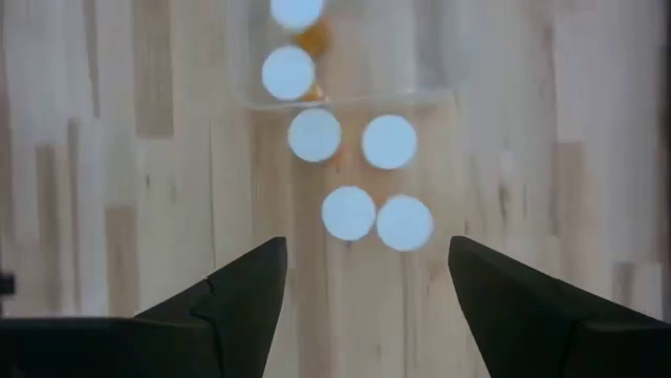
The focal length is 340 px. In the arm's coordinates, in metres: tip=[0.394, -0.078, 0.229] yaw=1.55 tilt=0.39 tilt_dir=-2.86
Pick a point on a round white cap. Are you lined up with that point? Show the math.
Round white cap: pixel (348, 208)
Where the gripper would land: (375, 215)
Offset right in the picture ≈ -0.022 m
Offset up in the picture ≈ 0.007 m
Picture right, in the arm's axes = (cos(yaw), sin(yaw)) = (cos(1.55), sin(1.55)) = (0.021, 1.000)
Picture up, in the arm's axes = (-sin(yaw), cos(yaw)) = (-1.000, 0.021)
Move = offset right × picture right + offset up × picture up = -0.022 × (0.021, 1.000) + 0.007 × (-1.000, 0.021) = (-0.007, -0.022) m
Goal = tip + move = (0.394, -0.078) + (-0.007, -0.022) = (0.387, -0.100) m
Length of the move = √((-0.007)² + (-0.022)²) = 0.023 m
Lined up (within 0.02 m)? 0.023 ≥ 0.02, so no
